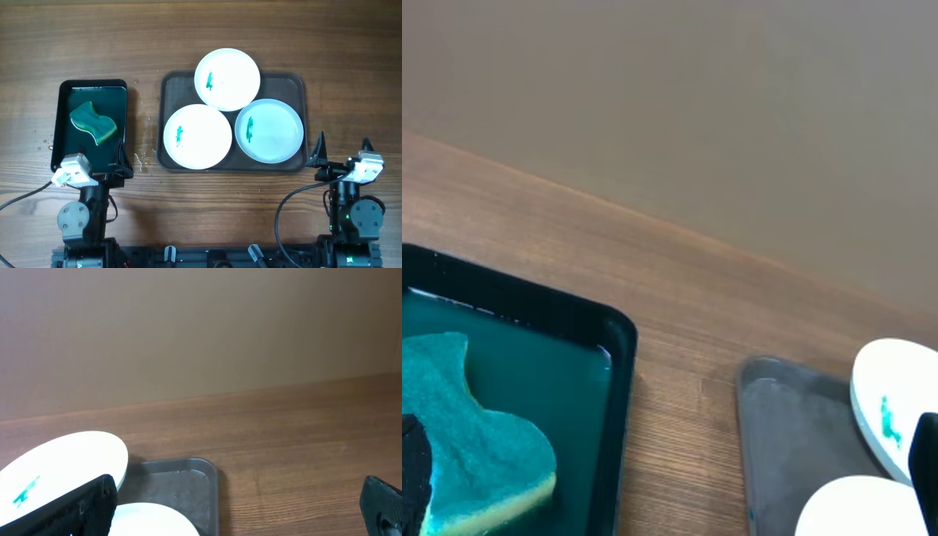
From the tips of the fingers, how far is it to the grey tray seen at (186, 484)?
0.289m.
